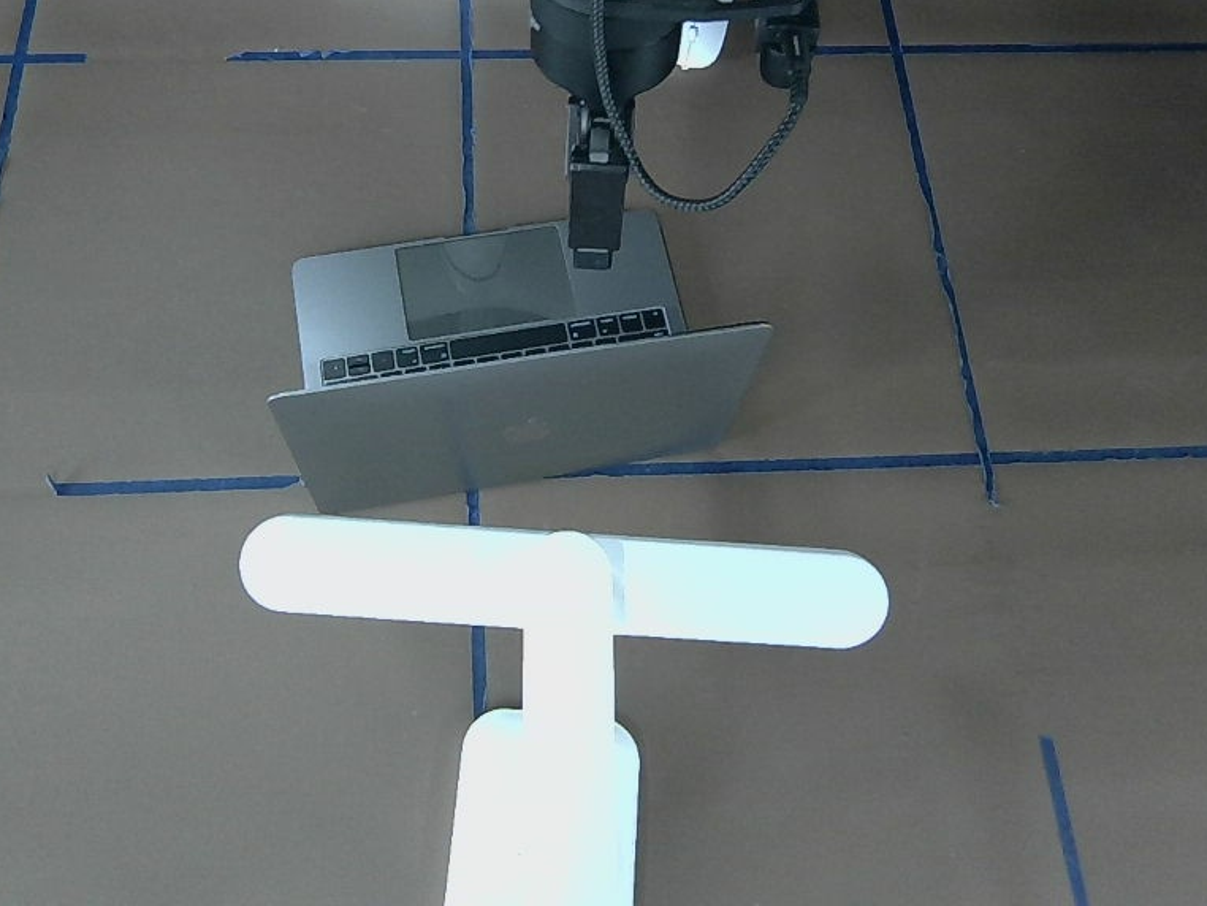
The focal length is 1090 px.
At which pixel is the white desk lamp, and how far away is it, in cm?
(545, 789), 42.3 cm
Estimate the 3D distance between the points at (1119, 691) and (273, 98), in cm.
82.4
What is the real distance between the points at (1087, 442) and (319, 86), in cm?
71.1
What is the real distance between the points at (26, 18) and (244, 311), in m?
0.371
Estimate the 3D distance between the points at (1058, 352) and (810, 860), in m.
0.449
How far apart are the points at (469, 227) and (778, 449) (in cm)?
31.3
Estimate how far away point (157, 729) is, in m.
0.752
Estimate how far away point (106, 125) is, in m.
0.955
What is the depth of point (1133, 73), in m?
1.019
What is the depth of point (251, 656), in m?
0.776
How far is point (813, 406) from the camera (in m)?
0.874
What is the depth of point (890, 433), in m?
0.866
